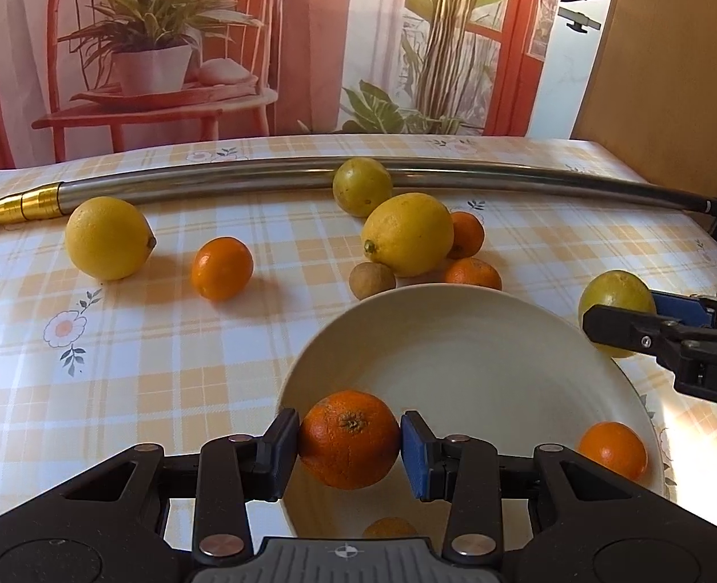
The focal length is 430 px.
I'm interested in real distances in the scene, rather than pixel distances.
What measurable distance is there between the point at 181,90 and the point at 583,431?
74.6 cm

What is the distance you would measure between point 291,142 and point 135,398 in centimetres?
33.3

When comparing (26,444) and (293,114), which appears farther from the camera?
(293,114)

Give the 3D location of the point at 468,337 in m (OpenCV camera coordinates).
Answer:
(0.065, 0.027, 0.246)

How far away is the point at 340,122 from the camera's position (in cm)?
75.6

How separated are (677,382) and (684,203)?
501 mm

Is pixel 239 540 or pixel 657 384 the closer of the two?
pixel 239 540

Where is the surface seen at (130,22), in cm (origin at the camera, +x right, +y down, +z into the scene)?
(-37.0, -45.1, 53.0)

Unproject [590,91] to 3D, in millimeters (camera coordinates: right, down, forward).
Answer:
(399, -350, 603)

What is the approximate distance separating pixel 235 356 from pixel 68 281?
147 millimetres

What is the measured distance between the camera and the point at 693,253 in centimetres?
39.3

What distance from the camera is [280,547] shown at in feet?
0.188

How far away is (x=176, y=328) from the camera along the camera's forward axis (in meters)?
0.238

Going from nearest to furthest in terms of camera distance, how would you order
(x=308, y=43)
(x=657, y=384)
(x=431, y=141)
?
(x=657, y=384), (x=431, y=141), (x=308, y=43)

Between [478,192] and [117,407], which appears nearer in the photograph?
[117,407]

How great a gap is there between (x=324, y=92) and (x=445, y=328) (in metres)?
0.608

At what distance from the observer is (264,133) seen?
2.424 ft

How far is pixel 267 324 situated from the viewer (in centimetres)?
24.9

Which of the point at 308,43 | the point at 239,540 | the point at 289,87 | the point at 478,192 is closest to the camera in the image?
the point at 239,540

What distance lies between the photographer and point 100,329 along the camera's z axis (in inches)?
9.01

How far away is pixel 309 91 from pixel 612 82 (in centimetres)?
53.0

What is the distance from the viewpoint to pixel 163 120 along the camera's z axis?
669 millimetres

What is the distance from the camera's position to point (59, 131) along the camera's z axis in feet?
2.033
